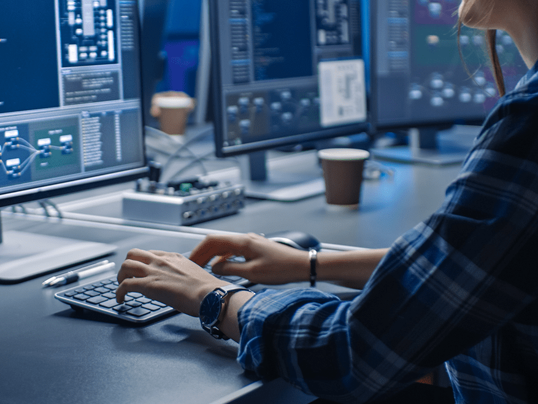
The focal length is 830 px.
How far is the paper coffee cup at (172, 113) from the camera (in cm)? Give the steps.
Edges: (150, 107), (193, 107)
Physical size parallel to the image plane ≈ 12.8 cm
Size in the image = 193 - 150 = 43 px
Distance from the camera = focal length · physical size / size in the image = 830 · 12.8 / 43 = 247.1 cm
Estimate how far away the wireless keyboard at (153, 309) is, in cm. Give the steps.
Edges: (55, 297), (250, 284)
Physical size parallel to the image plane ≈ 24.9 cm
Size in the image = √((250 - 55)² + (297 - 284)²) = 195 px
Distance from the camera = focal length · physical size / size in the image = 830 · 24.9 / 195 = 106.0 cm
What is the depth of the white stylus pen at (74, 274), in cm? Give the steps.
Edges: (42, 286), (114, 263)
Physical size parallel to the image plane ≈ 10.8 cm
Size in the image = √((114 - 42)² + (286 - 263)²) = 76 px
Distance from the camera = focal length · physical size / size in the image = 830 · 10.8 / 76 = 117.9 cm
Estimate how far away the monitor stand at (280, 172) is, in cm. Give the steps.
Edges: (243, 185), (321, 172)
Physical size parallel to the image plane ≈ 18.2 cm
Size in the image = √((321 - 243)² + (185 - 172)²) = 79 px
Distance from the camera = focal length · physical size / size in the image = 830 · 18.2 / 79 = 191.2 cm
